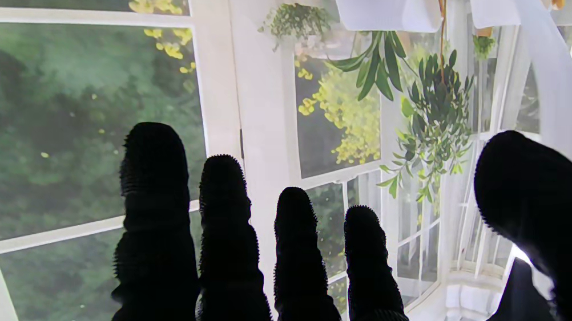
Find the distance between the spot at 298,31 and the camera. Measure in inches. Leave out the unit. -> 17.0
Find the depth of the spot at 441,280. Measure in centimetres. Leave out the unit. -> 77.2
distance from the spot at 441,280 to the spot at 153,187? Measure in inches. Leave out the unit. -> 33.7
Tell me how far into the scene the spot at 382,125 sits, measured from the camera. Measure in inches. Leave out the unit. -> 21.7
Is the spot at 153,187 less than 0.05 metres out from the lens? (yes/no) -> no
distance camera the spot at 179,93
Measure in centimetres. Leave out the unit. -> 35.5
